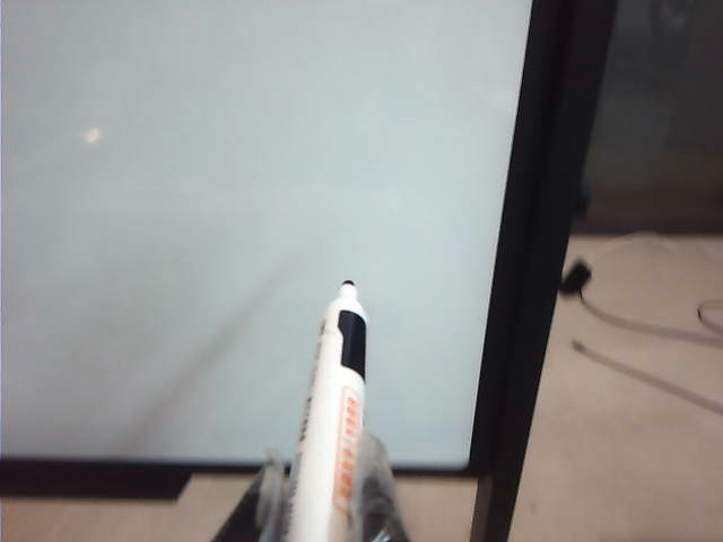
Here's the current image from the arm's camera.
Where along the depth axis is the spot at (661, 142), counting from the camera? It's 214.1 cm away.
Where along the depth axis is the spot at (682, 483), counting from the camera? It's 116.0 cm away.
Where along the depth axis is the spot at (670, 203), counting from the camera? It's 226.4 cm away.
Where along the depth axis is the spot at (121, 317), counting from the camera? It's 34.2 cm away.
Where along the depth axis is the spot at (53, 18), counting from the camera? It's 26.4 cm away.
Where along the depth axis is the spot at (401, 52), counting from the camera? It's 26.1 cm away.
